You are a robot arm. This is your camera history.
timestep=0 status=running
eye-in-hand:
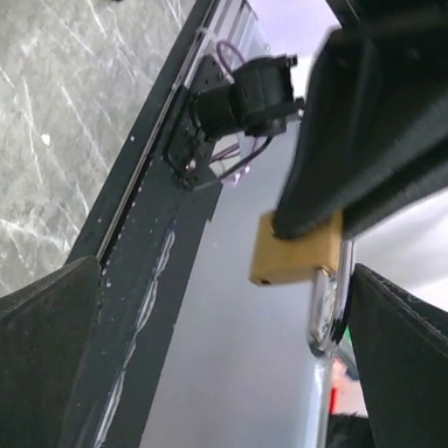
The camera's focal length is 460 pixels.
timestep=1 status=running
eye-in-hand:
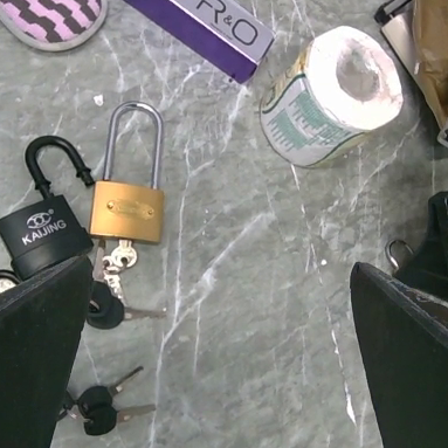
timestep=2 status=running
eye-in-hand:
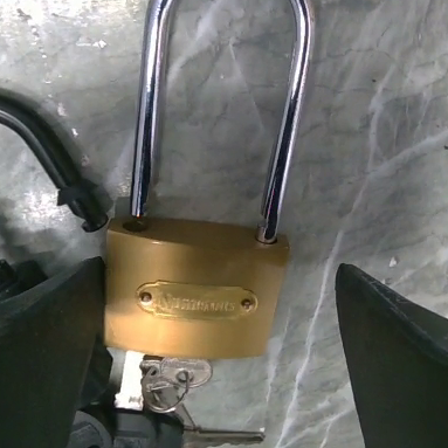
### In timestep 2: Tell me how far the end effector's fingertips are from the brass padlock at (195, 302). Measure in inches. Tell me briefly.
0.5in away.

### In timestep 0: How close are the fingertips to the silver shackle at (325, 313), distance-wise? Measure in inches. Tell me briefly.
1.5in in a straight line.

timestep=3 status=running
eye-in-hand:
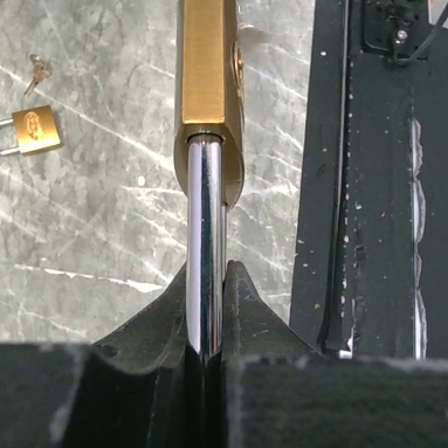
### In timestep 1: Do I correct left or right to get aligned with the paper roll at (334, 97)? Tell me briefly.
Hmm, right.

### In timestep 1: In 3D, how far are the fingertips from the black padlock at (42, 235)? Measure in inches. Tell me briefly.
About 8.9in.

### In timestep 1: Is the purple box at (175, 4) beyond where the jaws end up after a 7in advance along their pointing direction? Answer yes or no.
yes

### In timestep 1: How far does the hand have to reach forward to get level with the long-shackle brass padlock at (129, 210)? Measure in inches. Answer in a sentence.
That'd be 6.2in.

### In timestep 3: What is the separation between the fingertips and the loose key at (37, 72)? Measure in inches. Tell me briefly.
13.0in.

